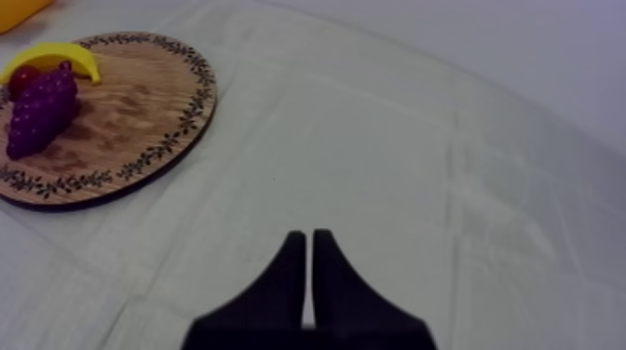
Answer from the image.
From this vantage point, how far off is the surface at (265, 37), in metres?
0.517 m
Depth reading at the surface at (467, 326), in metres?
0.275 m
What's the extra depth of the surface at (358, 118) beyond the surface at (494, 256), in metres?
0.098 m
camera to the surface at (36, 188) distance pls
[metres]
0.261 m
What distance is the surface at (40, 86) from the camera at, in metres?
0.290 m
